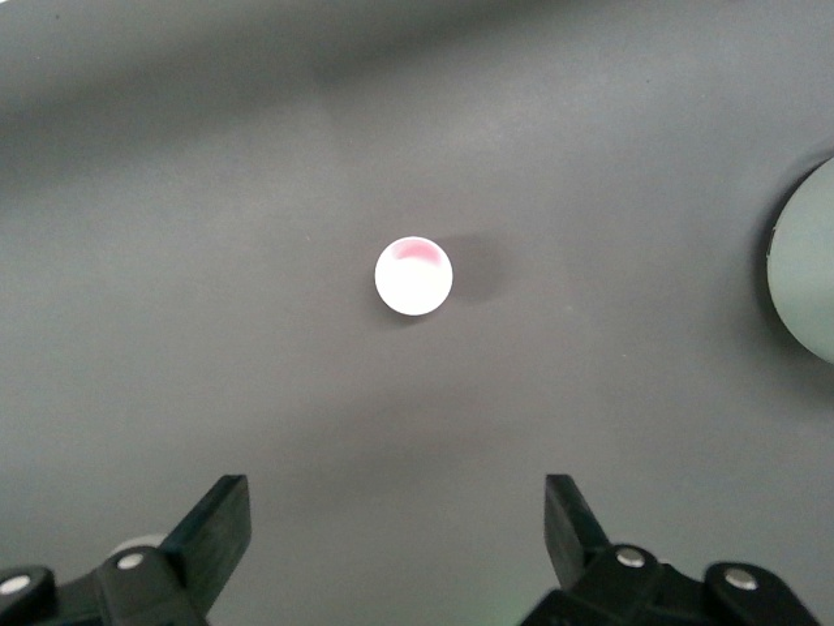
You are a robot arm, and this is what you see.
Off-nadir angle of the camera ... 11 deg
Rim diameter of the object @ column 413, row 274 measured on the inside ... 2.9 inches
